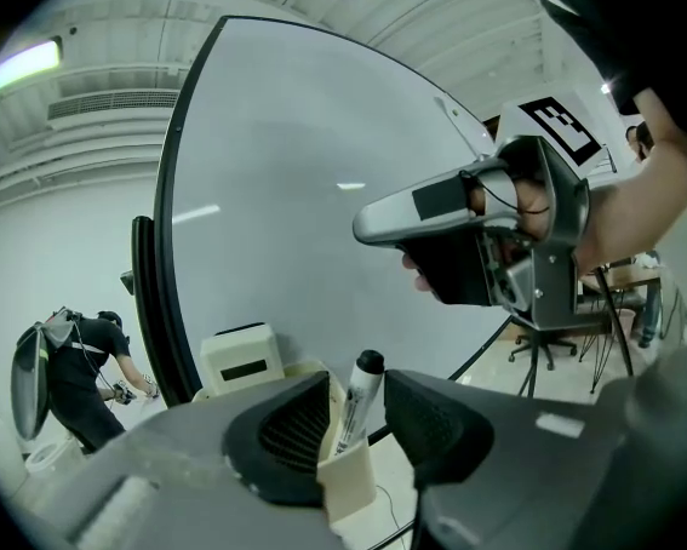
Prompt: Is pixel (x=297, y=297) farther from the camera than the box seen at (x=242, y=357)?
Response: Yep

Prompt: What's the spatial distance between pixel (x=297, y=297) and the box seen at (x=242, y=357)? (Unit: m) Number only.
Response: 0.090

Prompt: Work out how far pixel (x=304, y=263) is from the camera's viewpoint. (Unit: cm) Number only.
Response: 19.6

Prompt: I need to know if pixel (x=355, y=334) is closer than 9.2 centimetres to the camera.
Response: Nope

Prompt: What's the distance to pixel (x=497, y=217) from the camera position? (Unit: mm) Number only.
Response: 81

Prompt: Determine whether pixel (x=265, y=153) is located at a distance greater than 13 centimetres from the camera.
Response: Yep

